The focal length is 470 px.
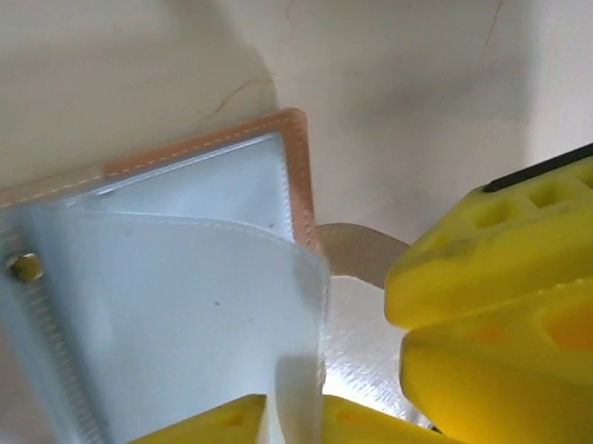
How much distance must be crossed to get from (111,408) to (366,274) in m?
0.09

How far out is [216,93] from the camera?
11.4 cm

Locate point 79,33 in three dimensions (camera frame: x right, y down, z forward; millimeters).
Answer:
(-42, -36, 89)

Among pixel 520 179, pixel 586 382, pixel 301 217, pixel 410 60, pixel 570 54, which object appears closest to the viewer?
pixel 586 382

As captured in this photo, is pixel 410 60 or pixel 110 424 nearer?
pixel 110 424

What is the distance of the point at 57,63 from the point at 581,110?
331 mm

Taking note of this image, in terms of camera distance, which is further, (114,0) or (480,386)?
(114,0)

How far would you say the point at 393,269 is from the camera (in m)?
0.10

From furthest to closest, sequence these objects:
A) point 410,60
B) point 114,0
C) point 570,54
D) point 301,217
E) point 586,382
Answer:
point 570,54
point 410,60
point 301,217
point 114,0
point 586,382

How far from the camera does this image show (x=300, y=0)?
0.411ft

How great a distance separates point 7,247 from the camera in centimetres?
8.3

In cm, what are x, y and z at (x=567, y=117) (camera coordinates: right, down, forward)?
(17.1, -6.6, 30.0)

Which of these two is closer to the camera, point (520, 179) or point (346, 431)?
point (346, 431)

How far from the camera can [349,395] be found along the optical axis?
0.665ft

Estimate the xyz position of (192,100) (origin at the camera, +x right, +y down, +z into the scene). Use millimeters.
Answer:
(-25, -29, 110)

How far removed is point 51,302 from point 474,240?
0.09m

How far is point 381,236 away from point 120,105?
10.7cm

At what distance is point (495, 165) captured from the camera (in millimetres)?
243

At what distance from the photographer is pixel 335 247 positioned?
157 mm

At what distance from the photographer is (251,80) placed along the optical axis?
0.396 ft

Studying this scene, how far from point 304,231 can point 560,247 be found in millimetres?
70

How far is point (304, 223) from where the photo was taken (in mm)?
142

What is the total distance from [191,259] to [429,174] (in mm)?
121
